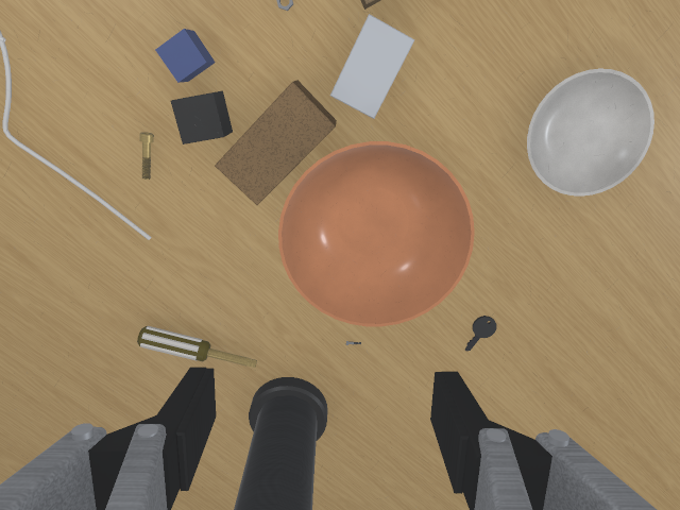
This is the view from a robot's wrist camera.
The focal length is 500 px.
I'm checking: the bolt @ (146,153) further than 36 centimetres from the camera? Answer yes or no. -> Yes
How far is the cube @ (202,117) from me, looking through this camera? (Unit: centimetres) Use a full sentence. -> In this image, the depth of the cube @ (202,117) is roughly 43.0 centimetres.
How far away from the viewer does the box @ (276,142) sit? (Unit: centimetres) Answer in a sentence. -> The distance from the camera to the box @ (276,142) comes out to 42.4 centimetres.
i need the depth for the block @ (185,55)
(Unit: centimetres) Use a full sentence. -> From where the picture was taken, the block @ (185,55) is about 41.9 centimetres away.
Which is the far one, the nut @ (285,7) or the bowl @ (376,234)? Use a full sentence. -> Between the nut @ (285,7) and the bowl @ (376,234), the object deeper in the scene is the bowl.
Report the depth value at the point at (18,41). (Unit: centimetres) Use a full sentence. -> The distance from the camera to the point at (18,41) is 44.5 centimetres.
